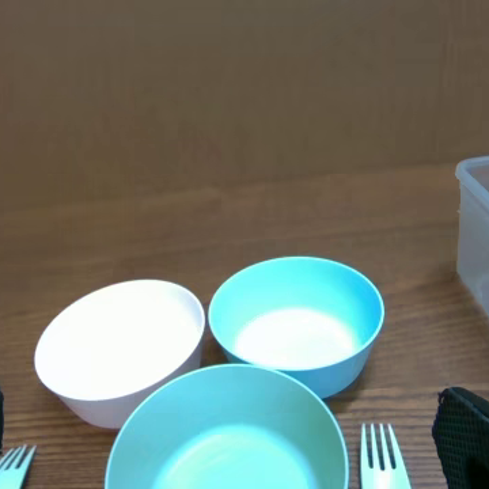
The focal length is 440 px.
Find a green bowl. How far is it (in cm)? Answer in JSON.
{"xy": [235, 428], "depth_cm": 27.3}
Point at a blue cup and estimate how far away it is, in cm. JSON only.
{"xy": [298, 306], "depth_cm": 37.0}
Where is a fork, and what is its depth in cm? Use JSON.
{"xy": [11, 467], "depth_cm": 27.1}
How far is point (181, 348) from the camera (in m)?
0.346
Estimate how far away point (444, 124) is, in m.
0.556
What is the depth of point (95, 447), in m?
0.286
